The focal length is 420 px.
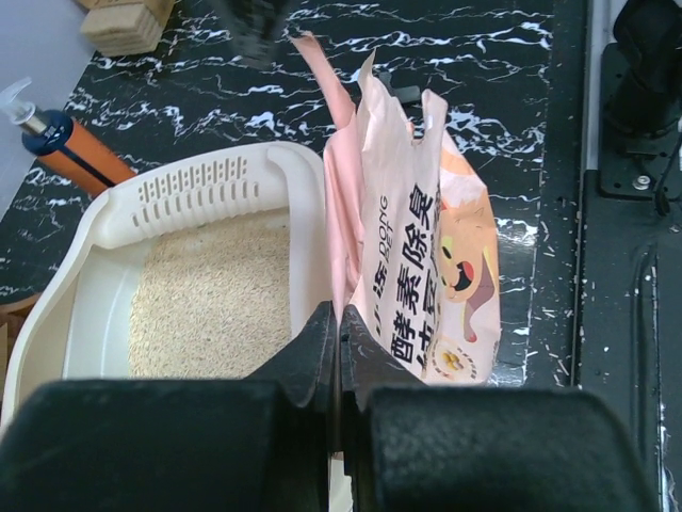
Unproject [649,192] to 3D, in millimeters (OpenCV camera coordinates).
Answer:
(301, -66, 402)

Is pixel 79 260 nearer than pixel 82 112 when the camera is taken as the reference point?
Yes

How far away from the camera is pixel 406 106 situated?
51.1cm

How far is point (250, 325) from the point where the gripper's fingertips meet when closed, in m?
0.295

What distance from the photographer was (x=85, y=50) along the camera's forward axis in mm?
679

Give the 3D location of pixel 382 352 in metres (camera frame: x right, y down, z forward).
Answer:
(0.009, 0.022, 0.098)

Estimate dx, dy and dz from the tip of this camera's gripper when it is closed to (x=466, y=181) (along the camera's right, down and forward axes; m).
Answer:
(0.101, -0.082, 0.182)

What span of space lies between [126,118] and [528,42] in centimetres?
56.5

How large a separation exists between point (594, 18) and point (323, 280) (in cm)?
48.6

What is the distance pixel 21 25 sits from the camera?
1.921ft

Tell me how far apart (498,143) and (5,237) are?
0.662 m

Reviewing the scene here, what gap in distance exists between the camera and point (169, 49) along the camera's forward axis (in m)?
0.651

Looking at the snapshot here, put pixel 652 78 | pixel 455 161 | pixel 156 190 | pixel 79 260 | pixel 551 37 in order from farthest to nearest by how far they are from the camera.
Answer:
pixel 551 37, pixel 156 190, pixel 79 260, pixel 652 78, pixel 455 161

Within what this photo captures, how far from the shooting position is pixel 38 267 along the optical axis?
1.775 feet

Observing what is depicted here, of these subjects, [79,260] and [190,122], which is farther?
[190,122]

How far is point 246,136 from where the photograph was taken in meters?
0.549

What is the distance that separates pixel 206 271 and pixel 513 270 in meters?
0.328

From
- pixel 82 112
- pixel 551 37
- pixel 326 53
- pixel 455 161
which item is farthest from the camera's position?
pixel 82 112

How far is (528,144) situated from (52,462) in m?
0.505

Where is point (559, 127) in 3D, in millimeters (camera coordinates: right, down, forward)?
(249, -152, 472)

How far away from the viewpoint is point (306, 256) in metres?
0.310

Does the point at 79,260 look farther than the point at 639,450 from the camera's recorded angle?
Yes

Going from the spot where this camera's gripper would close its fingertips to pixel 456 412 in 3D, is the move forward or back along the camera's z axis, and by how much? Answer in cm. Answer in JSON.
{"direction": "back", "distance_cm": 11.6}

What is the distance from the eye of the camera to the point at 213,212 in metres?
0.415

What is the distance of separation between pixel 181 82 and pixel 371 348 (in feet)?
2.099

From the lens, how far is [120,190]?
0.431m

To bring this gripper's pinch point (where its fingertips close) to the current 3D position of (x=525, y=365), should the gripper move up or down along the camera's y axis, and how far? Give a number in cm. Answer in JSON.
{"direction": "down", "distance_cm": 7.7}
